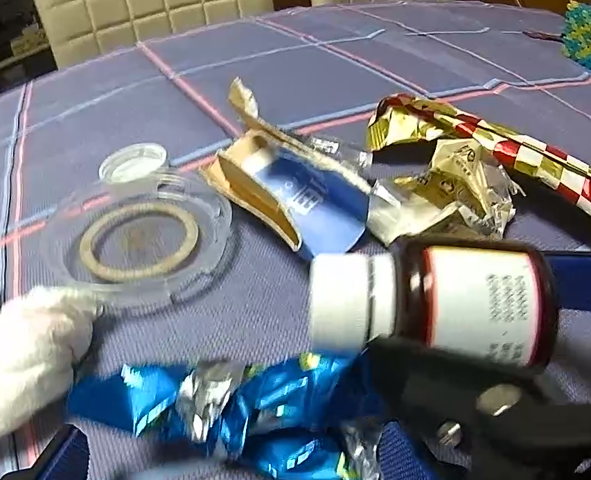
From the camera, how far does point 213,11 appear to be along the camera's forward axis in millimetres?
671

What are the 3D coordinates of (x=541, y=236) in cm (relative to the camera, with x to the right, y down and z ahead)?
(12.7, -0.7, 19.4)

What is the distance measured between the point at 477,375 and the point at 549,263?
0.054m

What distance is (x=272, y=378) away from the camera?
105 mm

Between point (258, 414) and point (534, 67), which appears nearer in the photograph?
point (258, 414)

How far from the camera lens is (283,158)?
18.9cm

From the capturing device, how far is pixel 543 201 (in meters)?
0.216

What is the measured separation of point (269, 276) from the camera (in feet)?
0.576

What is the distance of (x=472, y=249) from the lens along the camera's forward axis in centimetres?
11.0

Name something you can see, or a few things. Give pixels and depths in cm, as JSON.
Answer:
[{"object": "wadded white tissue", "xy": [19, 366], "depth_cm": 11.6}, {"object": "crumpled blue foil wrapper", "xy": [234, 416], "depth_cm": 10.3}]

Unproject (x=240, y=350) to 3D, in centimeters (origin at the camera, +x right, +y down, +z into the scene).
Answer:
(-2.0, 4.0, 14.9)

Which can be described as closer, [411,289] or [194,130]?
[411,289]

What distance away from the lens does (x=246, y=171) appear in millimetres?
180

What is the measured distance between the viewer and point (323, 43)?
1.395 feet

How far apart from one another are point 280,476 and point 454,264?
73mm

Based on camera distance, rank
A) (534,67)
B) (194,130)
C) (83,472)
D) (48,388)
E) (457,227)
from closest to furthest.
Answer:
(83,472)
(48,388)
(457,227)
(194,130)
(534,67)

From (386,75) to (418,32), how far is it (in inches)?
7.56

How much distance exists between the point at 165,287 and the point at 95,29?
0.611 m
